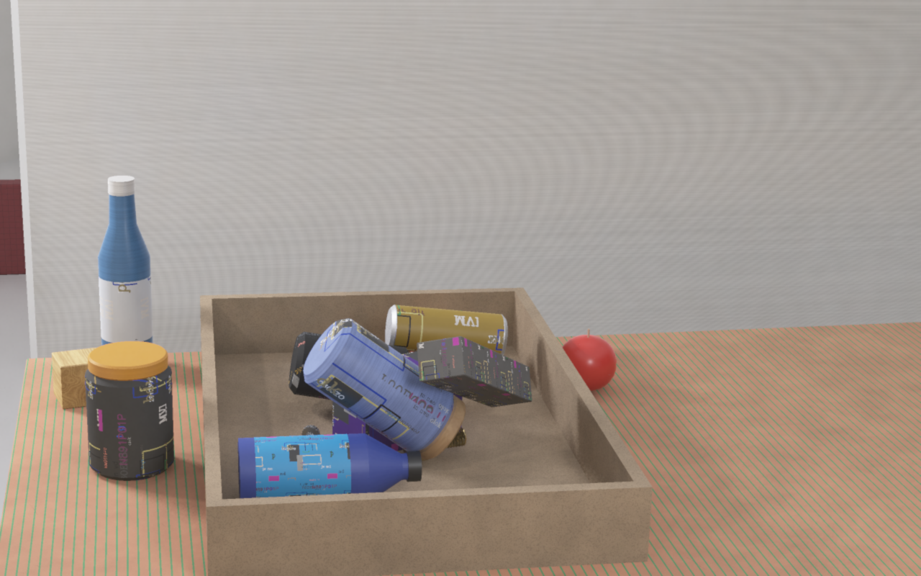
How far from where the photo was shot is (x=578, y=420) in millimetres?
1708

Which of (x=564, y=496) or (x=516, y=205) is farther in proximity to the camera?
(x=516, y=205)

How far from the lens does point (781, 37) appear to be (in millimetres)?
2414

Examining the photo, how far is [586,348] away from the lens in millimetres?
1889

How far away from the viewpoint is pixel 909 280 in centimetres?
257.7

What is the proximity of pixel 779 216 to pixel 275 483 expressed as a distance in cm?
119.3

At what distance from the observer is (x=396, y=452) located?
1.599 metres

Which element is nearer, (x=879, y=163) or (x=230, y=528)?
(x=230, y=528)

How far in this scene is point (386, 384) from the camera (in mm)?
1577

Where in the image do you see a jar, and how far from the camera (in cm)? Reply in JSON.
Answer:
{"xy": [383, 389], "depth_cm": 157.6}

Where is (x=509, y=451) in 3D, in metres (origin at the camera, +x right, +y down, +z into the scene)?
(0.052, 0.174, 1.734)

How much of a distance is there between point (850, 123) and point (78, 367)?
125.6 centimetres

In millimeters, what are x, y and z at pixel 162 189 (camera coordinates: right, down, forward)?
(-419, -139, 2303)

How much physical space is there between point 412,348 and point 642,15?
758 mm

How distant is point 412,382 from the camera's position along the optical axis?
1591mm

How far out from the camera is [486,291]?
2027 millimetres

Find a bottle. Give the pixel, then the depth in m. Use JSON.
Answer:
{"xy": [124, 271], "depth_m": 1.890}

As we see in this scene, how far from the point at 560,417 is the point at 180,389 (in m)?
0.445

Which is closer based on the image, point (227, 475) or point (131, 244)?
point (227, 475)
